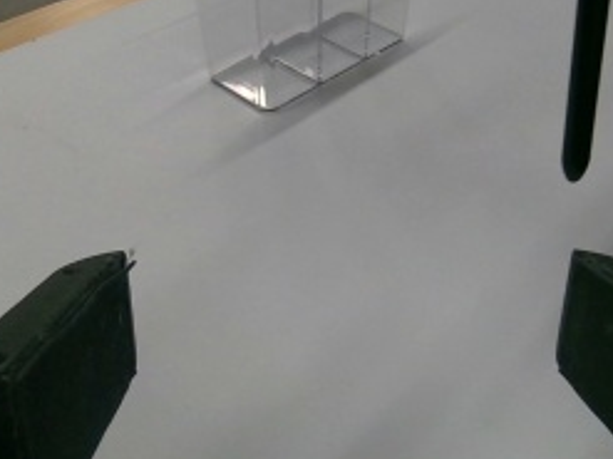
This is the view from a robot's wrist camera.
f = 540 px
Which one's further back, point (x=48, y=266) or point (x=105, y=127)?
point (x=105, y=127)
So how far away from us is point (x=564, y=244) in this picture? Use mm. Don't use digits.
two hundred forty-three millimetres
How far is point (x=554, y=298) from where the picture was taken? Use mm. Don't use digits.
two hundred twenty-two millimetres
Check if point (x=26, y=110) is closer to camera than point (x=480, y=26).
yes
